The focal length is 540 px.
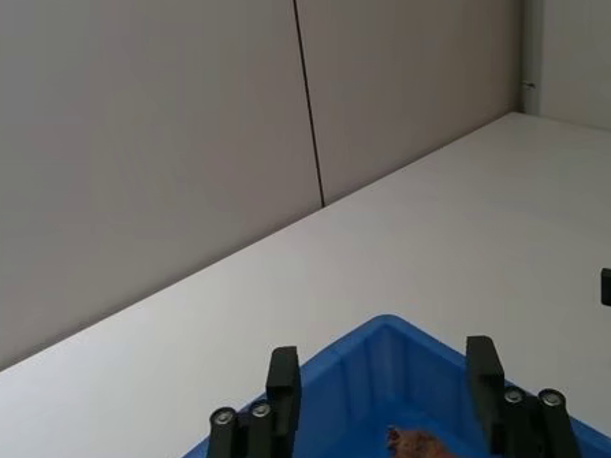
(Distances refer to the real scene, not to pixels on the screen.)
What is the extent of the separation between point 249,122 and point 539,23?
49.1 centimetres

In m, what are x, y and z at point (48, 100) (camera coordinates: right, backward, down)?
(-0.201, -0.431, -0.101)

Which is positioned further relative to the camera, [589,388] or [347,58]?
[347,58]

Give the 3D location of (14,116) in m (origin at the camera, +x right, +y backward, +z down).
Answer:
(-0.219, -0.419, -0.085)

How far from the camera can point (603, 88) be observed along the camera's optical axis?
28.33 inches

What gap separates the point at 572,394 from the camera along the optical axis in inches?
14.90

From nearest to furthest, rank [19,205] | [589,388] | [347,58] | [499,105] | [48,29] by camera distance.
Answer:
[589,388], [48,29], [19,205], [347,58], [499,105]

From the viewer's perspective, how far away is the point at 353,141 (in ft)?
2.17

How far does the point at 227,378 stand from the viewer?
437 millimetres

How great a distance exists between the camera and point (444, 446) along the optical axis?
1.067 feet

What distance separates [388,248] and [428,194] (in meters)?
0.12

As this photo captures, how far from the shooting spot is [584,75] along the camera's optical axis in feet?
2.40

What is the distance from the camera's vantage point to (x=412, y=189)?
672mm

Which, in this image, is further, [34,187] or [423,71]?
[423,71]

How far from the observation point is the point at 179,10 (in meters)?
0.47

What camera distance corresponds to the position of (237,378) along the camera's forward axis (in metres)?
0.44

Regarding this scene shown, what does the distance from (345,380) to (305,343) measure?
11.5cm

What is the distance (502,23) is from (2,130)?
674 millimetres

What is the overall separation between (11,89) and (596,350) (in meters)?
0.49

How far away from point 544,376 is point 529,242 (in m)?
0.19

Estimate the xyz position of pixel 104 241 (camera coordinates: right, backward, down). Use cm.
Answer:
(-17.8, -50.0, 1.0)

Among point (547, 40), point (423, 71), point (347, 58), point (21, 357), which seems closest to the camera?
point (21, 357)

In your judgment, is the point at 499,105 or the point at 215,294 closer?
the point at 215,294
